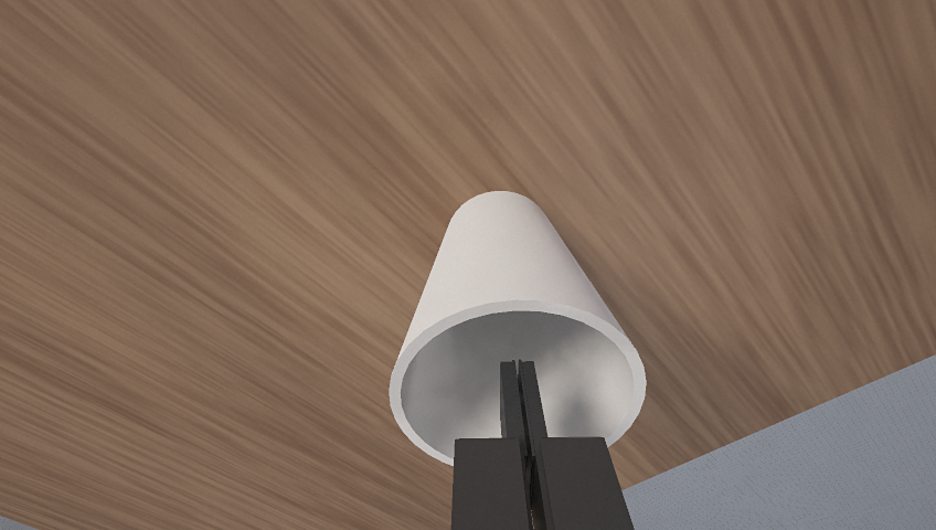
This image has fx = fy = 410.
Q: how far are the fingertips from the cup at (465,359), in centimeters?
4.1

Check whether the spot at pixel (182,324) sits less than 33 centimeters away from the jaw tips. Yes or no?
Yes

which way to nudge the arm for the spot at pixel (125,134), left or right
left

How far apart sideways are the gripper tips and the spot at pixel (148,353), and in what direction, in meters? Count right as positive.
-0.188

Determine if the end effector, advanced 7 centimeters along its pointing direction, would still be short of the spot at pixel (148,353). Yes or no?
Yes

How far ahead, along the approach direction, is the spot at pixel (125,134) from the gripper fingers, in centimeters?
8.4

